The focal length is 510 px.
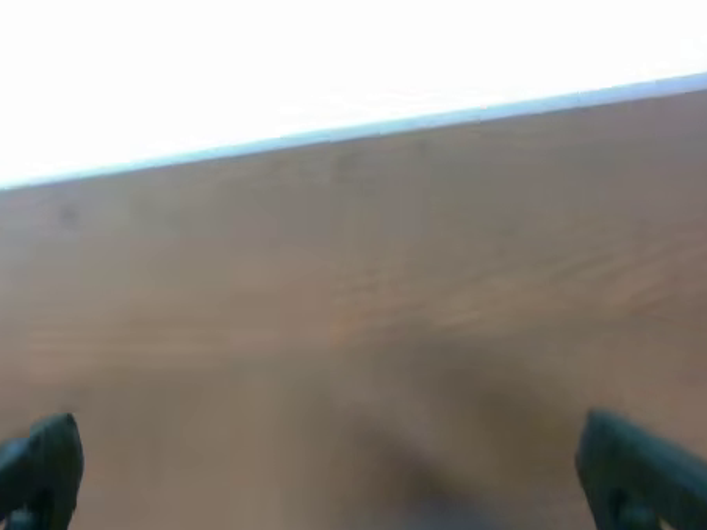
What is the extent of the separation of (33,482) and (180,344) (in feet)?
1.072

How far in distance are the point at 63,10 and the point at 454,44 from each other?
41.6 centimetres

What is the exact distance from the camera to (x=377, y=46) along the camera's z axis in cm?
55.0

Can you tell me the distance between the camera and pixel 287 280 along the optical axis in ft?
1.426

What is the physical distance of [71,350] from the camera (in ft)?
1.306

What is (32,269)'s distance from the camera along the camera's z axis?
48.8 centimetres

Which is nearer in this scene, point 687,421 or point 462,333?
point 687,421

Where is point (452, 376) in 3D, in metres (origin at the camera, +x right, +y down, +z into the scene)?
(0.066, 0.074, 0.343)

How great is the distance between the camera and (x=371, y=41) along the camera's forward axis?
0.546 metres

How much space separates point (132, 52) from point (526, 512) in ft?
1.854

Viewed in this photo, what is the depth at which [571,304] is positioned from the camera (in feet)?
1.249

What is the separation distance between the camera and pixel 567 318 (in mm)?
371

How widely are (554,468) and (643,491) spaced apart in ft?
0.772

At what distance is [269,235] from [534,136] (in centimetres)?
31.0

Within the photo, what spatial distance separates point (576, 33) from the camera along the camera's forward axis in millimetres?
551

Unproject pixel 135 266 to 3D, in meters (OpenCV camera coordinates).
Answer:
(-0.209, 0.001, 0.474)

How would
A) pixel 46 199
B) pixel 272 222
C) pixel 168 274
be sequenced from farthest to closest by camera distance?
pixel 46 199
pixel 272 222
pixel 168 274

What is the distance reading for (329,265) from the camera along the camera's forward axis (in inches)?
17.43

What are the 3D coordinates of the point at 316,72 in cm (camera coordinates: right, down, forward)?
(-4.2, -21.5, 56.4)

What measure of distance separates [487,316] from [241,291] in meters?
0.201

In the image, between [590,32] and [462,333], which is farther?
[590,32]

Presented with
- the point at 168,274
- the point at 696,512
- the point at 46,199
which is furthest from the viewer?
the point at 46,199

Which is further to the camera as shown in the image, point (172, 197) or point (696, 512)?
point (172, 197)
